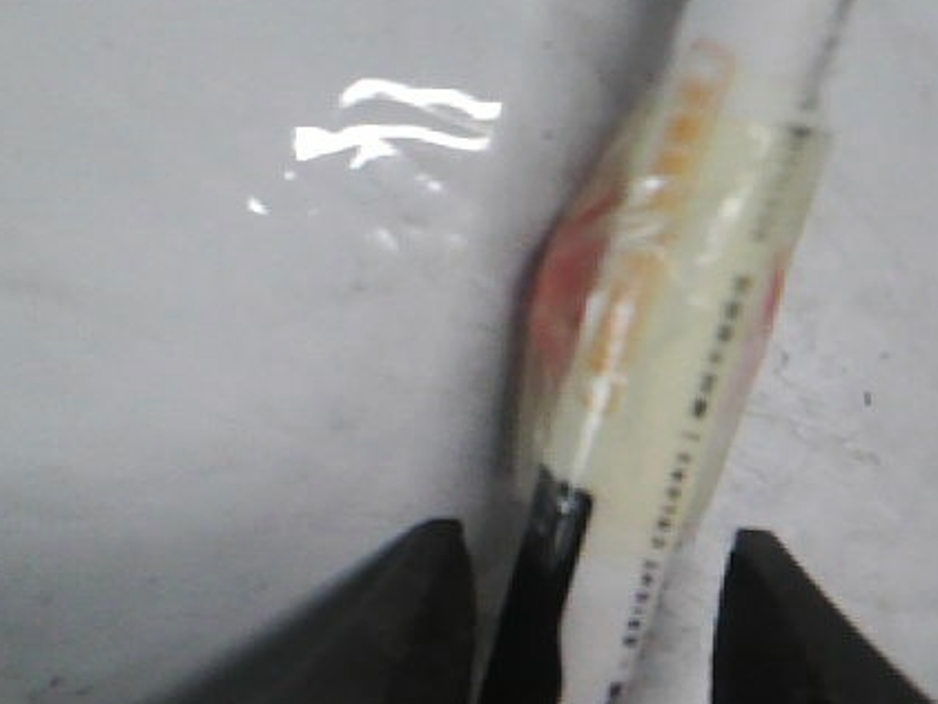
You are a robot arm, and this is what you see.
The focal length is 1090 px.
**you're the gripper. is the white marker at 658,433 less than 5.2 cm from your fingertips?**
Yes

